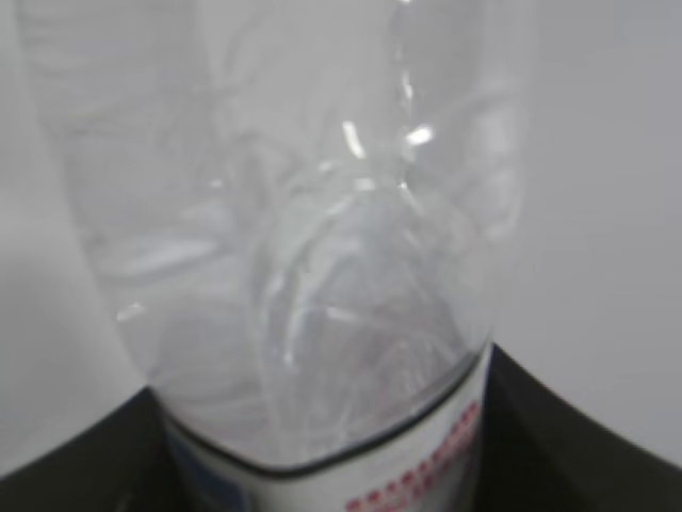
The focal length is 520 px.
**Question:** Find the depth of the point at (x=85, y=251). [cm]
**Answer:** Approximately 25.9 centimeters

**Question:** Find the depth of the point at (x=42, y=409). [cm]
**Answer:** Approximately 25.0 centimeters

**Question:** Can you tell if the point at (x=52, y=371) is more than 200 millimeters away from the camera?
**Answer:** Yes

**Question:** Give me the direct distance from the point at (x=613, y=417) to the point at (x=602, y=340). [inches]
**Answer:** Approximately 1.6 inches

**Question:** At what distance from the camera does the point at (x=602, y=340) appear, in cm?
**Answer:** Approximately 28.9 centimeters

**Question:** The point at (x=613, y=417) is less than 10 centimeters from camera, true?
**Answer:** No

